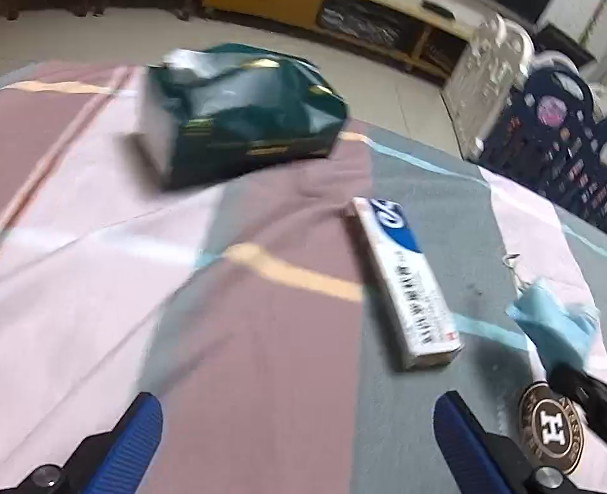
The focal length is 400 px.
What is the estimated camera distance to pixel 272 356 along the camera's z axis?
216 millimetres

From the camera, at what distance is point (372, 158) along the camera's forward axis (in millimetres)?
384

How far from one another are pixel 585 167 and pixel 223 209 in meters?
1.71

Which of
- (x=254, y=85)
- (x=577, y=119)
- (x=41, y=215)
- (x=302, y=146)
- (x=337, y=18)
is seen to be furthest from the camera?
(x=337, y=18)

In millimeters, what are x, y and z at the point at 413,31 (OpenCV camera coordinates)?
(606, -1215, 1909)

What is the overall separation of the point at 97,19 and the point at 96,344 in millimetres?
2268

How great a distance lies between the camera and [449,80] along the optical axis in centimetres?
195.9

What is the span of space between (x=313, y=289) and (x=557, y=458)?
0.738ft

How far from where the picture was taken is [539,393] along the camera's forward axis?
253mm

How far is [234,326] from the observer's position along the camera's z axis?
22.0 cm

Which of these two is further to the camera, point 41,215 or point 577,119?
point 577,119

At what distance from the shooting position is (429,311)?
0.804ft

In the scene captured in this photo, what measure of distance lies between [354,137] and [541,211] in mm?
265

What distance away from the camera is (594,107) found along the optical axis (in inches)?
46.66

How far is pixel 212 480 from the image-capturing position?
0.530 feet

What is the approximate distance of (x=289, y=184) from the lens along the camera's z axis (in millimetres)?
311

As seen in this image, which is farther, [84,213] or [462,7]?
[462,7]

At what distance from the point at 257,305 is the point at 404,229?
12.9 centimetres

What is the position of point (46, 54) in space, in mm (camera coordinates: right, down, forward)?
(-1159, -925, 1378)

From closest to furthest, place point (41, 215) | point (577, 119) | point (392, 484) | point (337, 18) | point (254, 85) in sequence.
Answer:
point (392, 484) → point (41, 215) → point (254, 85) → point (577, 119) → point (337, 18)

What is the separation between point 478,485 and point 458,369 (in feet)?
0.60

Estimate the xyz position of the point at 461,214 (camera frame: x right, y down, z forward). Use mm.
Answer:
(157, -35, 371)
